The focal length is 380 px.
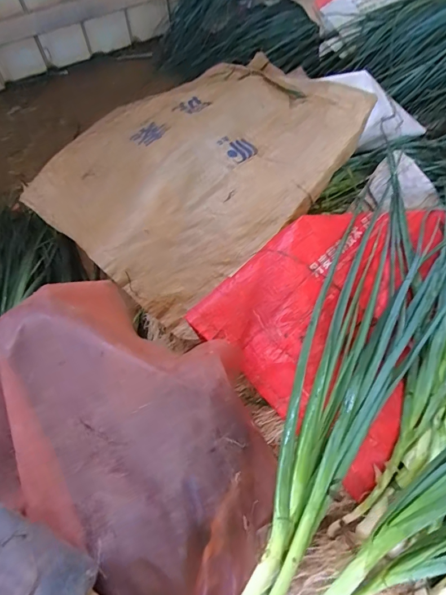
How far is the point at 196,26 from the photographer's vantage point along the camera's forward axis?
4.553ft

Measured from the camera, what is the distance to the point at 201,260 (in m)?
0.618

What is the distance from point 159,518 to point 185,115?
0.649m

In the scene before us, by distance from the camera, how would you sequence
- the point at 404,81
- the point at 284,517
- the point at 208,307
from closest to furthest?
1. the point at 284,517
2. the point at 208,307
3. the point at 404,81

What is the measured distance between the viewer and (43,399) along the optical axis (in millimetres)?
356

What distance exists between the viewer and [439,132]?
40.15 inches

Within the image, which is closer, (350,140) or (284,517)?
(284,517)

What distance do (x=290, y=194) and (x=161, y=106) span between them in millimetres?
346

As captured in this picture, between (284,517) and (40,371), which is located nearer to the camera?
(284,517)

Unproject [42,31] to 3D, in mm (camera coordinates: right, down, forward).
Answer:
(-610, -896, 1263)

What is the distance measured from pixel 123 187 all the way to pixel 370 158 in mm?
463

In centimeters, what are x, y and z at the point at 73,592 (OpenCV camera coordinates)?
(-9.7, 19.1, 25.3)

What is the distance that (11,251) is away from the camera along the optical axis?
31.68 inches

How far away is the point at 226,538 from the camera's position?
0.338 metres

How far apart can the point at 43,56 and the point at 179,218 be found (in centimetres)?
123.1

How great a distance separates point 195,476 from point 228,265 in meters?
0.341

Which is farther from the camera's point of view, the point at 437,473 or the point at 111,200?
the point at 111,200

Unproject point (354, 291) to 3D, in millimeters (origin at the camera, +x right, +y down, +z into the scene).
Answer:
(176, -8, 514)

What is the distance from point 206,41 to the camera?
141.1 cm

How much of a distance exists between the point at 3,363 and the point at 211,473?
220 mm

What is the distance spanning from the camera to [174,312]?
24.45 inches

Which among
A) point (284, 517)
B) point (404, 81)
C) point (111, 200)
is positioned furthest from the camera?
point (404, 81)

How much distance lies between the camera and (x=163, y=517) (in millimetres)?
316
